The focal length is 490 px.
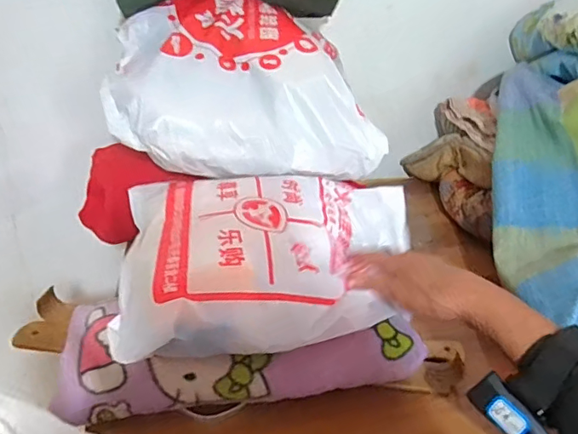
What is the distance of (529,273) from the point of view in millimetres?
503

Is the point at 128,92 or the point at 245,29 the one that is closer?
the point at 128,92

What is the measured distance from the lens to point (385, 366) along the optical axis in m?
0.451

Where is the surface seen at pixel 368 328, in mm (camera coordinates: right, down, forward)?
(71, 100, 447)

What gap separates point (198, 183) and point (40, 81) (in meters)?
0.401

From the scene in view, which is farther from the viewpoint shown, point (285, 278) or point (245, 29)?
point (245, 29)

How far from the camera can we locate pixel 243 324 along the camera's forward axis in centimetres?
39.6

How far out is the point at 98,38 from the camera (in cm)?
74.6

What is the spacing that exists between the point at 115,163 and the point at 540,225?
0.511 meters

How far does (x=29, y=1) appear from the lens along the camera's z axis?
27.52 inches

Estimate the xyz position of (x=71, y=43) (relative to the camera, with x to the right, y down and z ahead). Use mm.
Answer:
(-327, -262, 738)

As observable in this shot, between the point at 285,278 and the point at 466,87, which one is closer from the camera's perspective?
the point at 285,278

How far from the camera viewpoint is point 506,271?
20.88 inches

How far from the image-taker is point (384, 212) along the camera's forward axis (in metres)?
0.544

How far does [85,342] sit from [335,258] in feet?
0.763

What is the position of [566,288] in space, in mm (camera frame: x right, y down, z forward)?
(265, 68, 466)

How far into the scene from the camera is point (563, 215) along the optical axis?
558 millimetres

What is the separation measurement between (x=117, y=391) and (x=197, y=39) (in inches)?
14.84

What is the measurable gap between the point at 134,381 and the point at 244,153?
24.8cm

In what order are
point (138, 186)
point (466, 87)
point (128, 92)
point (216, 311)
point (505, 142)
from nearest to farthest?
point (216, 311)
point (128, 92)
point (138, 186)
point (505, 142)
point (466, 87)

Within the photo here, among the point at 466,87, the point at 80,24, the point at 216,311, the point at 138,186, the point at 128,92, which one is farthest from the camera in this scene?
the point at 466,87

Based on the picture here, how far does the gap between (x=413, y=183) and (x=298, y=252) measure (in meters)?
0.478

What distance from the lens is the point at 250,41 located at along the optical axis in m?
0.564
